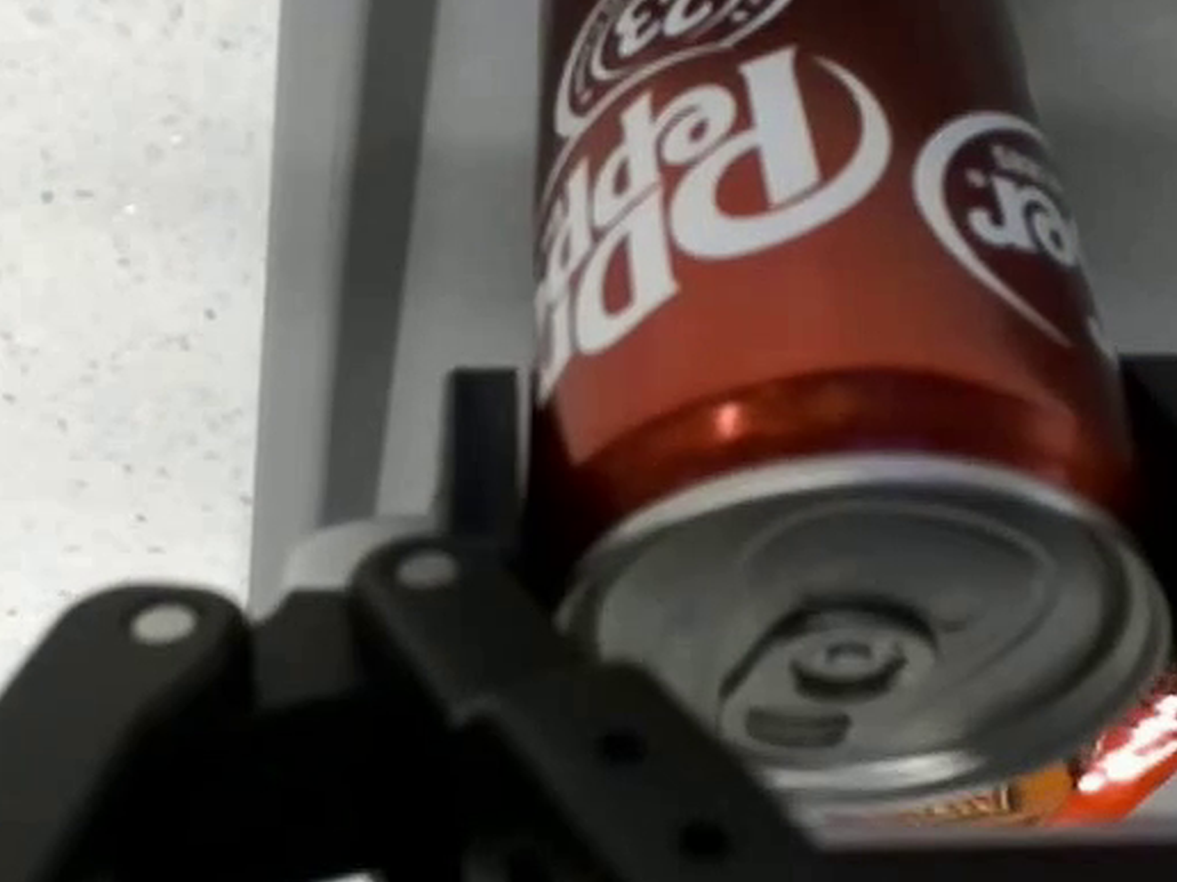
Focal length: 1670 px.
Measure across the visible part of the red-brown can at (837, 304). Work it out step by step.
Physical span ~ 5.1 cm
Opposite edges: (538, 367), (1080, 254)
Span in pixels = sqrt((1080 - 538)**2 + (367 - 254)**2) = 554 px
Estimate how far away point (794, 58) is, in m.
0.162
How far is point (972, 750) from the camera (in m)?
0.152
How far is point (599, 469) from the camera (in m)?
0.140
